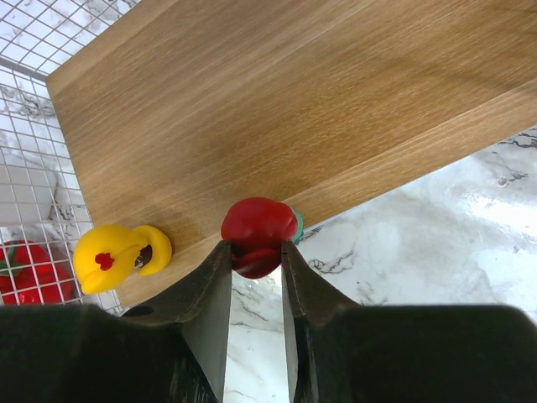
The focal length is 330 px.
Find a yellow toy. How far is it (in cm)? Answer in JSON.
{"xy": [109, 251], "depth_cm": 17.1}
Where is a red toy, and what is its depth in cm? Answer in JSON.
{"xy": [18, 256], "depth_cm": 23.4}
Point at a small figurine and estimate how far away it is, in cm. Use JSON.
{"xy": [258, 222], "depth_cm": 14.5}
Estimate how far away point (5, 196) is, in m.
0.227
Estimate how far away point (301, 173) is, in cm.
18.7
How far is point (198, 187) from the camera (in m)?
0.209
